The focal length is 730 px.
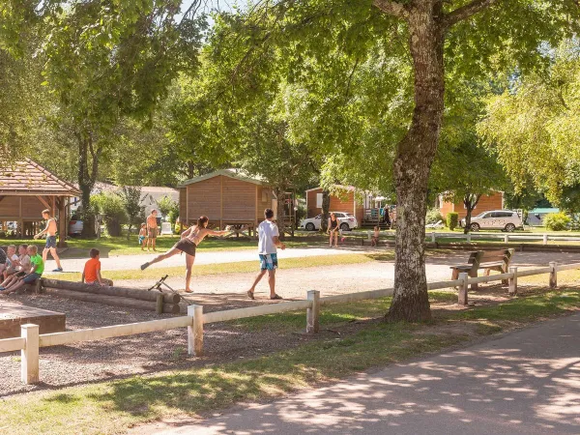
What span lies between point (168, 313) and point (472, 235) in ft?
100

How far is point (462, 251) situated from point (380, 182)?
593cm

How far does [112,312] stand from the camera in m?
14.1

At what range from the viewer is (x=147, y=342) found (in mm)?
11117

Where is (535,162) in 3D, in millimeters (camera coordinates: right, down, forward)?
(8603, -1917, 25750)

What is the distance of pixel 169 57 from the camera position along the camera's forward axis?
42.8 ft

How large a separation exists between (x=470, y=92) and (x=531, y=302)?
53.0 ft

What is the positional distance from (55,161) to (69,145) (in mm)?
4579

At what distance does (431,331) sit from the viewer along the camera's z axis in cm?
1145

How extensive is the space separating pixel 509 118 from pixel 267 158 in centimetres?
1612

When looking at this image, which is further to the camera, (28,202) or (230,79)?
(28,202)

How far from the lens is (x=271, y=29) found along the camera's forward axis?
46.0 ft

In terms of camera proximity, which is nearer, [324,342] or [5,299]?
[324,342]

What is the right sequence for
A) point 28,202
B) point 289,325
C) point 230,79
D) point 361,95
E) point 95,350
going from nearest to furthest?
point 95,350
point 289,325
point 230,79
point 361,95
point 28,202

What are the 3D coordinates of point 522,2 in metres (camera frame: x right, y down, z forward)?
(4.87, -4.50, 15.36)

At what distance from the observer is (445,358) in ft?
31.2

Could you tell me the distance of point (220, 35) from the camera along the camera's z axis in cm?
1469

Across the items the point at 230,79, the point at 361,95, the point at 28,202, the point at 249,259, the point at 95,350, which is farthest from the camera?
the point at 28,202

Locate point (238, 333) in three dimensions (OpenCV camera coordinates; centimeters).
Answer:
(-83, 187, 1179)

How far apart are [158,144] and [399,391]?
4146 centimetres

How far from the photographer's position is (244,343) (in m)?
10.9

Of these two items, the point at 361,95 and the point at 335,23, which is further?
the point at 361,95

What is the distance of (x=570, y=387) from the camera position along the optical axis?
26.2 ft
